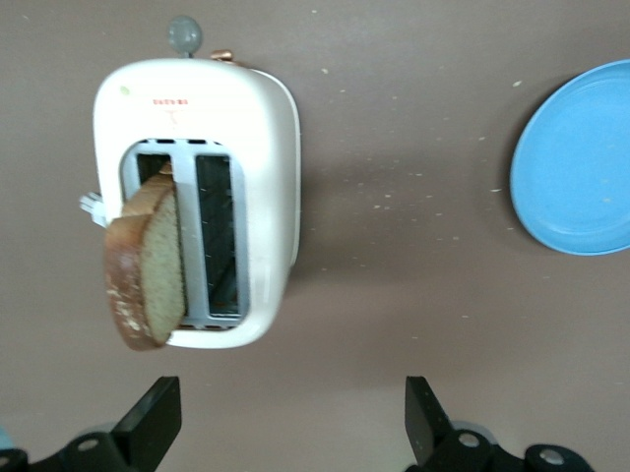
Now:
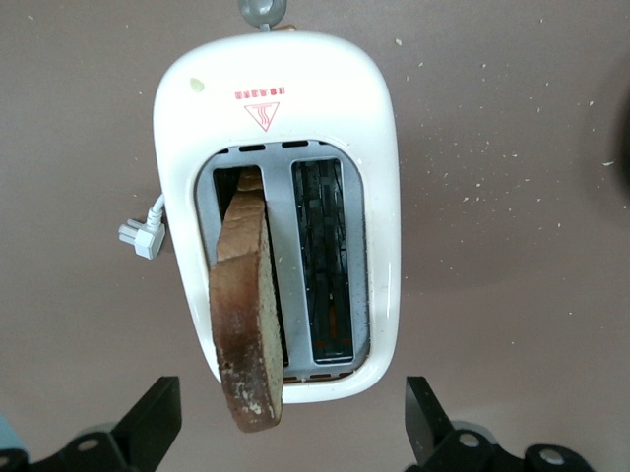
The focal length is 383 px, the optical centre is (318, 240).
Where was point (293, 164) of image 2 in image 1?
[197, 157]
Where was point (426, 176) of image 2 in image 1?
[344, 184]
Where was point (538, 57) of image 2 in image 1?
[439, 96]
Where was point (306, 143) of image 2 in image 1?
[205, 141]
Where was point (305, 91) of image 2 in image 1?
[203, 104]
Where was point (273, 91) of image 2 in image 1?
[179, 102]
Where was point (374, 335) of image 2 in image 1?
[253, 296]
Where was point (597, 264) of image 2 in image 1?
[487, 275]
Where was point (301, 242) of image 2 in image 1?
[203, 217]
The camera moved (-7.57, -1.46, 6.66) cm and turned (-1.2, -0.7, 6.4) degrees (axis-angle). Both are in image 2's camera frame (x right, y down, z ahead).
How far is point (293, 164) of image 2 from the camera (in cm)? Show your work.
In image 1: (197, 157)
Lens distortion: small
Without the rotation = (197, 157) rotated by (1.2, 0.7, -6.4) degrees = (193, 163)
Parallax in x = 193 - 293 = -100 px
Pixels from centre = 193 - 318 = -125 px
Depth = (focal length * move right - pixels from centre * move ahead) / parallax = (383 * (-7.57) - (-125) * 6.66) / (-100) = (-2899.31 - (-832.5)) / (-100) = -2066.81 / (-100) = 20.7 cm
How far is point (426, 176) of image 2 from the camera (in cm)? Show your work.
In image 1: (344, 184)
Lens distortion: small
Without the rotation = (344, 184) rotated by (1.2, 0.7, -6.4) degrees = (342, 173)
Parallax in x = 342 - 426 = -84 px
Pixels from centre = 342 - 318 = 24 px
Depth = (focal length * move right - pixels from centre * move ahead) / parallax = (383 * (-7.57) - 24 * 6.66) / (-84) = (-2899.31 - 159.84) / (-84) = -3059.15 / (-84) = 36.4 cm
